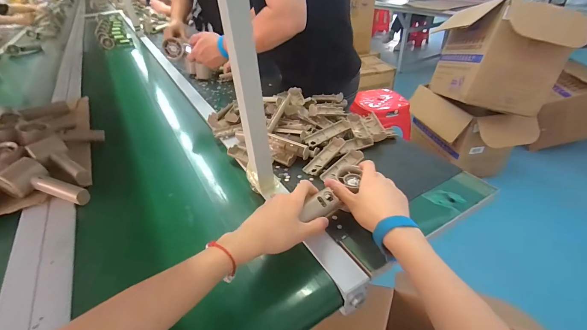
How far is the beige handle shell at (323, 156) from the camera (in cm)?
55.3
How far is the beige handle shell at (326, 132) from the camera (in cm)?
61.2
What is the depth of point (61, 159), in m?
0.548
